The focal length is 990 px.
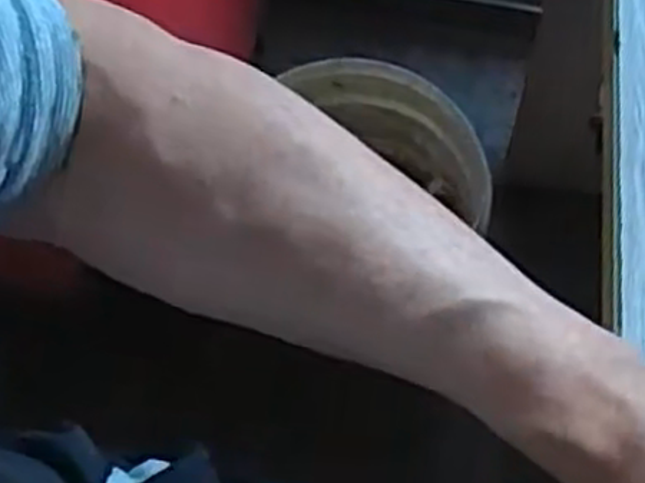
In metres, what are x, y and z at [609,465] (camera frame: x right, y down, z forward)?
(0.084, 0.065, 0.278)

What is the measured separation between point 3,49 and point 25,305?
29.49 inches

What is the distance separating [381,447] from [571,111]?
21.39 inches

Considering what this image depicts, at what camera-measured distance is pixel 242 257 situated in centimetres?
33.4

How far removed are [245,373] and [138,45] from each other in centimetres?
70.5

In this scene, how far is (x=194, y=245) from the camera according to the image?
339mm

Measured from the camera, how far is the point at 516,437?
29.9cm

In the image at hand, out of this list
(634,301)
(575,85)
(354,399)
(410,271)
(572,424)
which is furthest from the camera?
(575,85)

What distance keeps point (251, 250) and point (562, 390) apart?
0.364 ft

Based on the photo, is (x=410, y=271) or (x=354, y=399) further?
(x=354, y=399)

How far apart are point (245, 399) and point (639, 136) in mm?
696

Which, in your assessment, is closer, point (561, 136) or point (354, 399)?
point (354, 399)

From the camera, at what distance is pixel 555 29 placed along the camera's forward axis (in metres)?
1.255

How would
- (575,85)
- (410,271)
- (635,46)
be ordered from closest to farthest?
(410,271) < (635,46) < (575,85)

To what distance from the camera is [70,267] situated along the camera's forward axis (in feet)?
3.435

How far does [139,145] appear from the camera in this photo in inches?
13.05

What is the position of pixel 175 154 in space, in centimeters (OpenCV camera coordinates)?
(-4.5, -2.7, 33.0)

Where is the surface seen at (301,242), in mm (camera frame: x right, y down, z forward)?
(-6, 1, 320)

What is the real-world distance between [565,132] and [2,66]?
42.23 inches

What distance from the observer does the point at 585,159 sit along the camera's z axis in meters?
1.296

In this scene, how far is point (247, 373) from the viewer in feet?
3.356

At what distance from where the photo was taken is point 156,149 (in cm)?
33.0

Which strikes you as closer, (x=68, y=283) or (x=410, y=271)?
(x=410, y=271)
